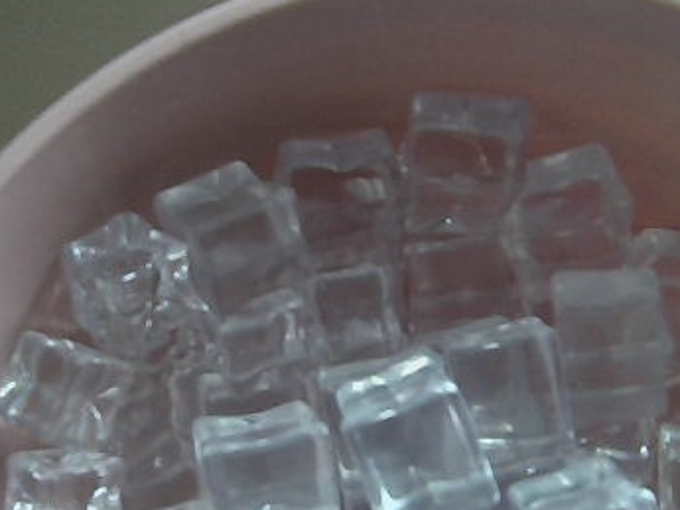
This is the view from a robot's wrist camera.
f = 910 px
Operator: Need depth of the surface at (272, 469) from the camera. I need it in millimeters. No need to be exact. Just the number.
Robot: 177
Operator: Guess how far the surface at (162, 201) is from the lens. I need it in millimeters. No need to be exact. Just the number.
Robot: 175
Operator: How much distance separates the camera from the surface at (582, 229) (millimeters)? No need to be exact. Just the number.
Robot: 189
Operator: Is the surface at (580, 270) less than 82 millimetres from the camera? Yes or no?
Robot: no
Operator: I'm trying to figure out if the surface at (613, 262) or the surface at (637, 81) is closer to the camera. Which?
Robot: surface at (637, 81)
